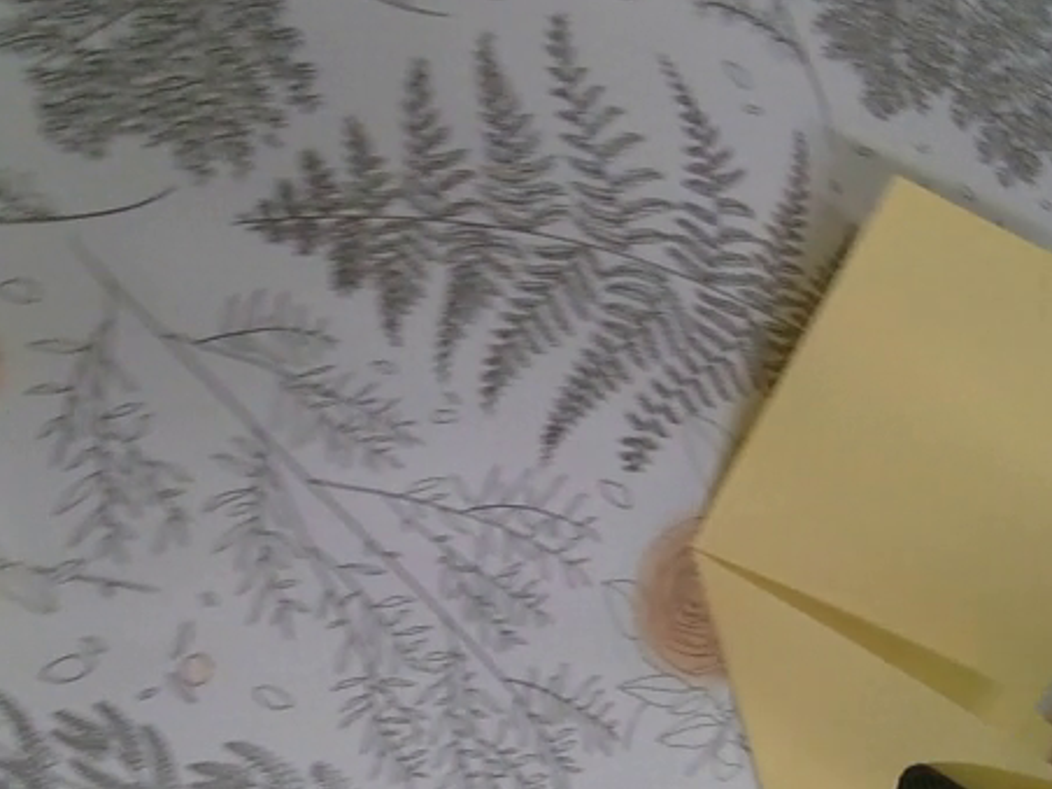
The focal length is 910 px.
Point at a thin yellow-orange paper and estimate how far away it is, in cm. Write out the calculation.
Location: (939, 499)
Opposite edges: (710, 514), (1047, 683)
Size in the image = √((1047 - 710)² + (683 - 514)²) = 377 px
Physical size ≈ 9.2 cm
Distance = focal length · physical size / size in the image = 910 · 9.2 / 377 = 22.2 cm
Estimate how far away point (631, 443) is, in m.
0.214
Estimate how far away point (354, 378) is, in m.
0.189
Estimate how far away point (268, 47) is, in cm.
18.3
